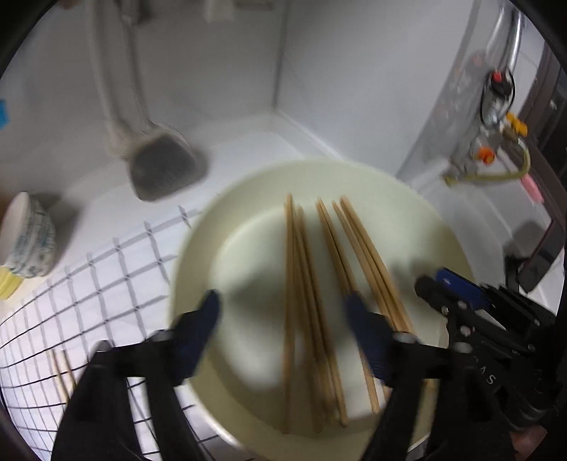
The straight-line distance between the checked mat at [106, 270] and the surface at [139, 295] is 6 cm.
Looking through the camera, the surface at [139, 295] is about 19 cm away.
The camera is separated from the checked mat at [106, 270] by 19 cm.
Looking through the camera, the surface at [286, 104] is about 33 cm away.
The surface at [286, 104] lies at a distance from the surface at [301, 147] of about 9 cm.
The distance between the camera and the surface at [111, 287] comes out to 19 cm.
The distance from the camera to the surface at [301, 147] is 34 cm.
